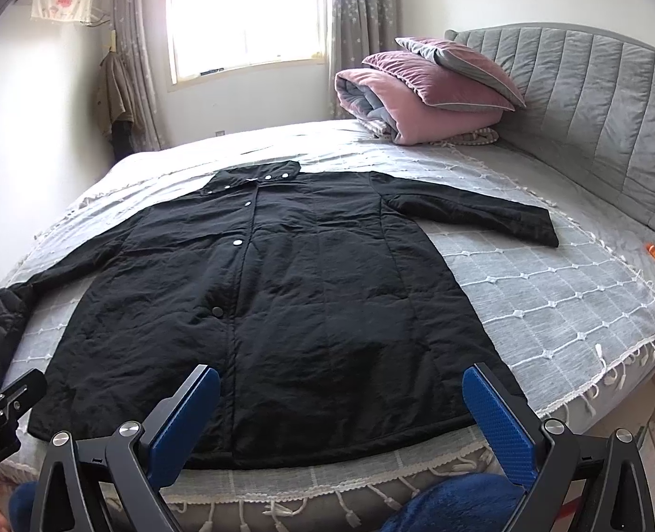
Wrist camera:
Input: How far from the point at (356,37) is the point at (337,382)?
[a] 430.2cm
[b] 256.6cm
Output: [b] 256.6cm
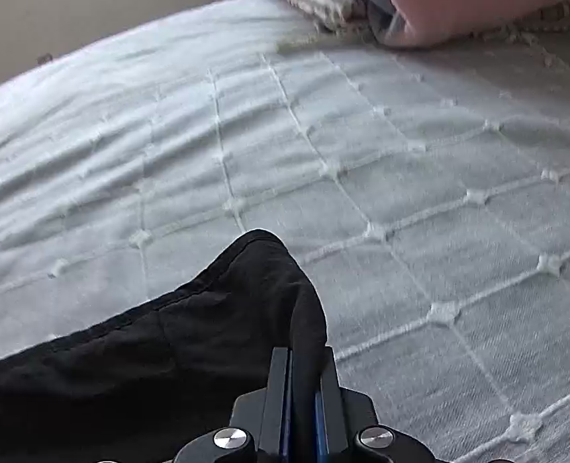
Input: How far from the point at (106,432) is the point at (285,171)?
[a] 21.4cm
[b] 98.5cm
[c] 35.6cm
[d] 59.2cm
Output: [a] 21.4cm
